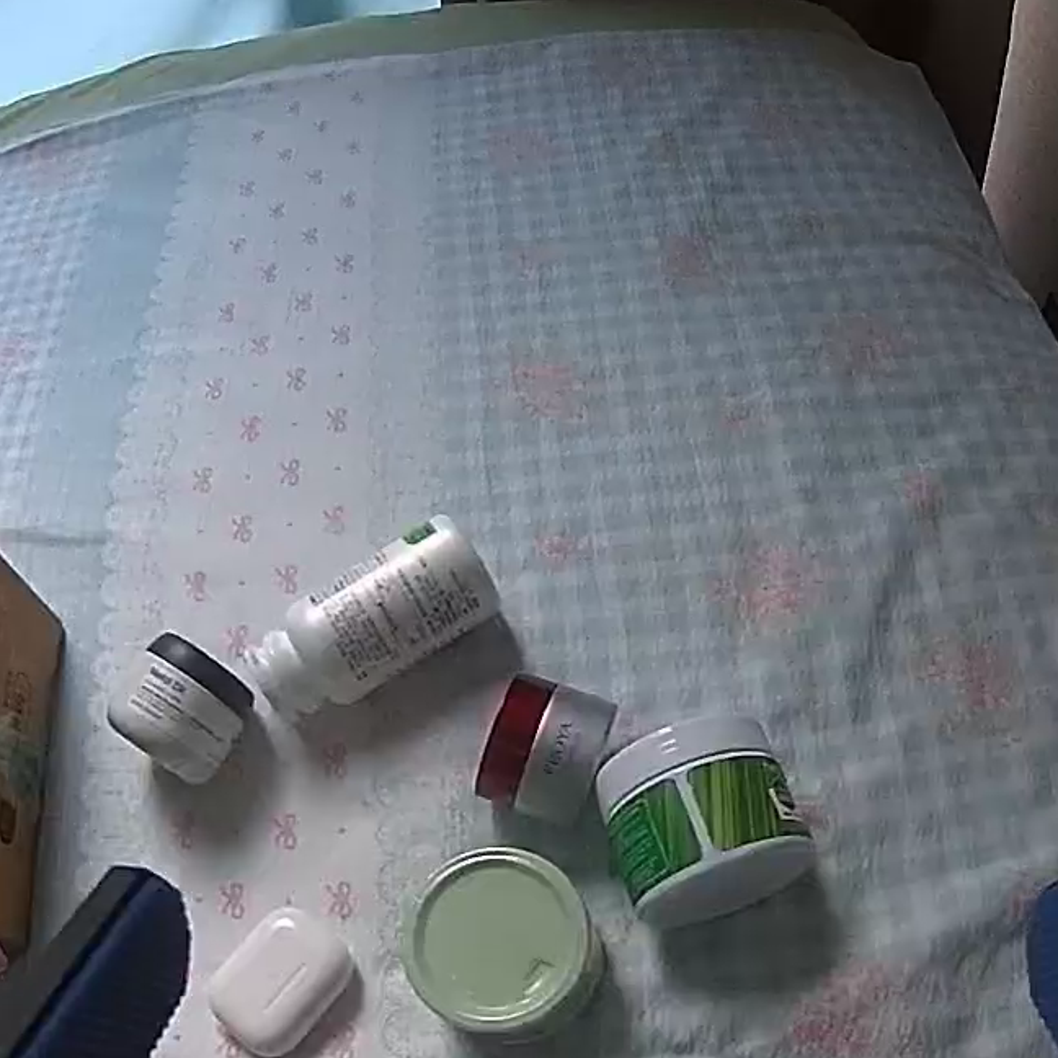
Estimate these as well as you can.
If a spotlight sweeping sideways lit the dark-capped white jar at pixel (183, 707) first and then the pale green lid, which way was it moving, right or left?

right

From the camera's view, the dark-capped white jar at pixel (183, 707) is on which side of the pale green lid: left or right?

left

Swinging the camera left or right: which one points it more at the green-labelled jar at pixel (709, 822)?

right

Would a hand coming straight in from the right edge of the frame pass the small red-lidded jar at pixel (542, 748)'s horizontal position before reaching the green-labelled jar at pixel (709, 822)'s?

no

